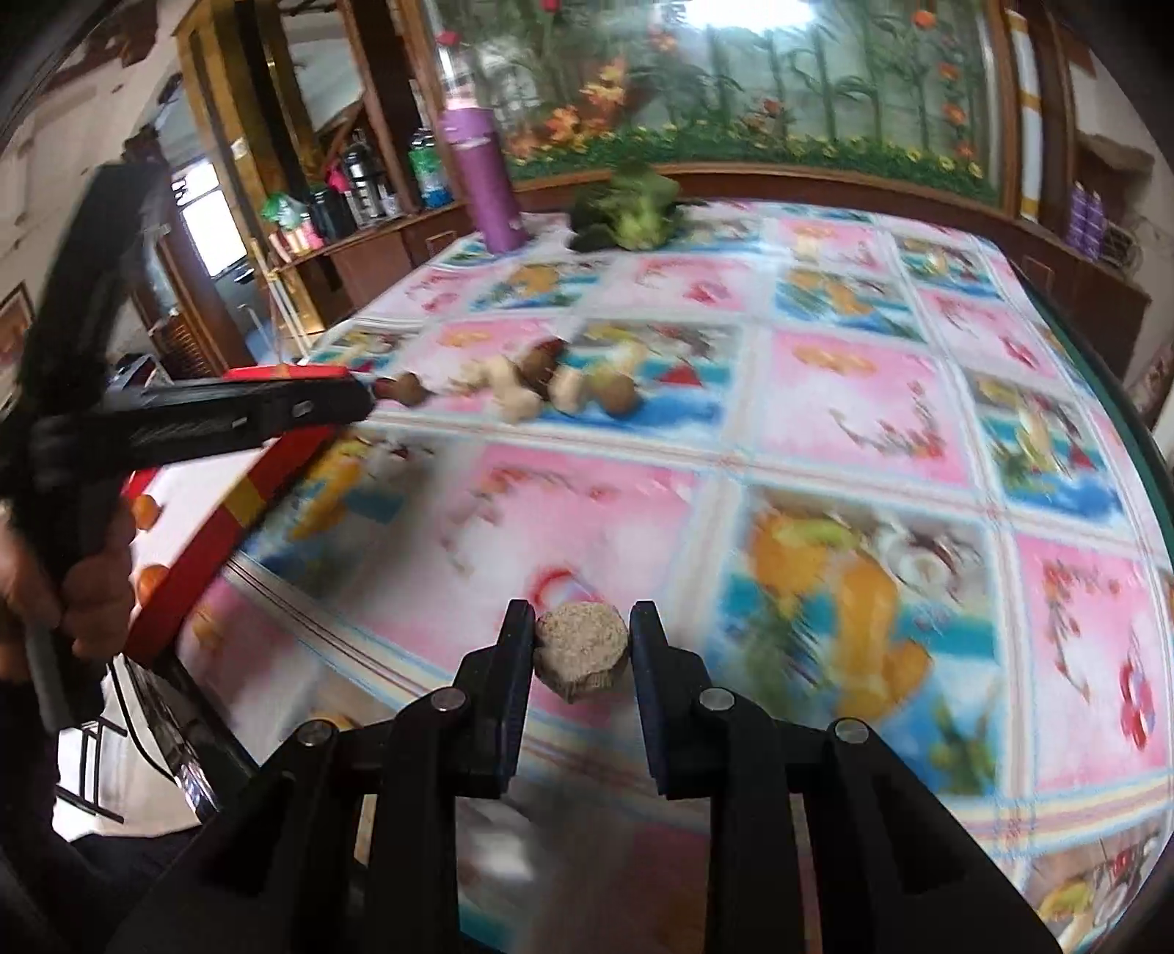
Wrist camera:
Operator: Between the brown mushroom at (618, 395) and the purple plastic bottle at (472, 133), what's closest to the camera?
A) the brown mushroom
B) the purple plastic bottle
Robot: A)
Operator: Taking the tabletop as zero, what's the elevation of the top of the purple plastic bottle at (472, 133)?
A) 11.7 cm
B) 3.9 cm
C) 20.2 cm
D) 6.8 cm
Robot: C)
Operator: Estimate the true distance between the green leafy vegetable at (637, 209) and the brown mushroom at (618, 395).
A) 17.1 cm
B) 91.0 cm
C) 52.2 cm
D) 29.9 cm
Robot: D)
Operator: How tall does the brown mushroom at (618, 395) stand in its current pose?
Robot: 1.7 cm
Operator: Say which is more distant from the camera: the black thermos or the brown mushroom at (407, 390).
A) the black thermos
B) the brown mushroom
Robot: A)
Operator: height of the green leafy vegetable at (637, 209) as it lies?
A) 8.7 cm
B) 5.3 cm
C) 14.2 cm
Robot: A)
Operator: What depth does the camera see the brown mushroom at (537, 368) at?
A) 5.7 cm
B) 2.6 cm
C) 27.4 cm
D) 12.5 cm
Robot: C)
